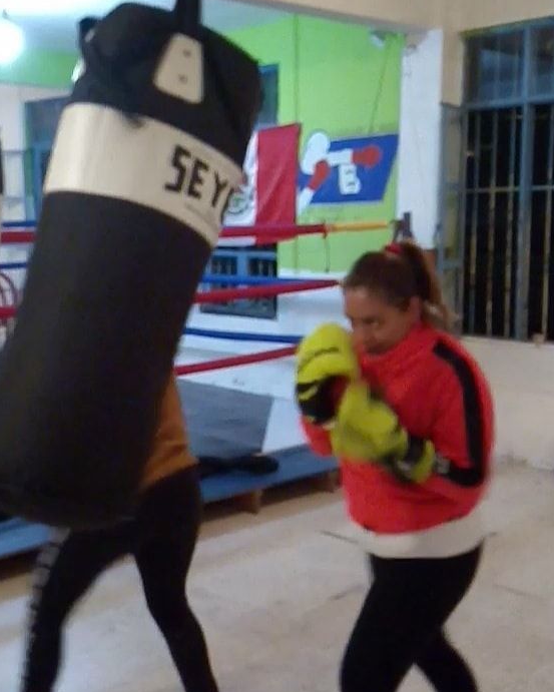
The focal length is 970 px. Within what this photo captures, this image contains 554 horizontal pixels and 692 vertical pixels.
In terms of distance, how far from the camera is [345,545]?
3843 millimetres

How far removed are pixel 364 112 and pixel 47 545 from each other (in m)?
4.81

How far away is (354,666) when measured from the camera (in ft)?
5.46

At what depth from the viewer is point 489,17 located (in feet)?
17.8

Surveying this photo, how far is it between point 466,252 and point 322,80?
5.77ft

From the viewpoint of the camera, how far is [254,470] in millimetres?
4357

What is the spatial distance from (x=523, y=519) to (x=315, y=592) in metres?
1.29

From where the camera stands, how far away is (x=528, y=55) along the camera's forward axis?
532 centimetres

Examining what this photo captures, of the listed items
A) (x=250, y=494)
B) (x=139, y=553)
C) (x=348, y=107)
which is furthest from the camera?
(x=348, y=107)

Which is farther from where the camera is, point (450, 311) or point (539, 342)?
point (539, 342)

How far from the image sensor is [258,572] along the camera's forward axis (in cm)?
353

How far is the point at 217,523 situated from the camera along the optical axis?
4113 millimetres

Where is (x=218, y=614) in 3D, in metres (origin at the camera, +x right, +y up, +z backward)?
(-0.19, -0.88, -3.14)

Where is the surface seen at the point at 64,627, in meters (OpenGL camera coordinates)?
(-0.46, -0.61, -2.07)

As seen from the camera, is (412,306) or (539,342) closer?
(412,306)

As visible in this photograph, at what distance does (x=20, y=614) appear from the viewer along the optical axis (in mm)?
3126

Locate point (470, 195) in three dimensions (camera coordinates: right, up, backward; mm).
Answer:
(1128, 876, -5692)

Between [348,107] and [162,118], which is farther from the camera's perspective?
[348,107]

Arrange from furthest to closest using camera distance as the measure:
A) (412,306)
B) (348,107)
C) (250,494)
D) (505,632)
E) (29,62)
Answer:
(29,62) → (348,107) → (250,494) → (505,632) → (412,306)

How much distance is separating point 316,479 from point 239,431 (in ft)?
3.21

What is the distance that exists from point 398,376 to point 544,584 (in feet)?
6.59

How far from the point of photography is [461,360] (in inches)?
67.3

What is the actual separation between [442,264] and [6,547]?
10.3ft
